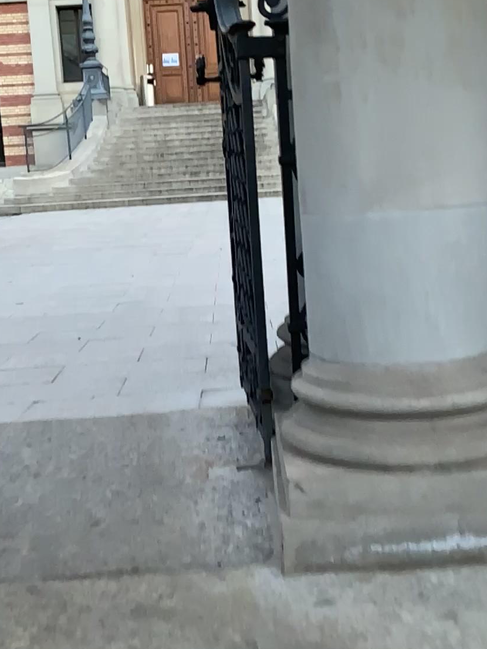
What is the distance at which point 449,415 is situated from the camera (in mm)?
1774

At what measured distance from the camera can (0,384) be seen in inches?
143

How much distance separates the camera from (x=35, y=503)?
7.23 ft

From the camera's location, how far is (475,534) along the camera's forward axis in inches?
68.1

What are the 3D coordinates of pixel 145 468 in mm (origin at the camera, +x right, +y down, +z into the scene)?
(-252, 369, 2422)

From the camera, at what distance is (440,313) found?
1.76 metres

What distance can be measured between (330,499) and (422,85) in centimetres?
79

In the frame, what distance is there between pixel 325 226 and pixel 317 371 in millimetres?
297

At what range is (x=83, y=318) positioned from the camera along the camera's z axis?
456cm

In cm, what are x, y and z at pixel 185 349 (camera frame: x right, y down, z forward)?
(-25, 10, 395)

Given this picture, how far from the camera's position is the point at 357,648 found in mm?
1504

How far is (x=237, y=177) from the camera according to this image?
2273 mm

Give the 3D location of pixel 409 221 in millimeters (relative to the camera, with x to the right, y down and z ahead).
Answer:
(309, -191, 1734)

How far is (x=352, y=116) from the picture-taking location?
171 cm

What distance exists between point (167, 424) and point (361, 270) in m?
1.31
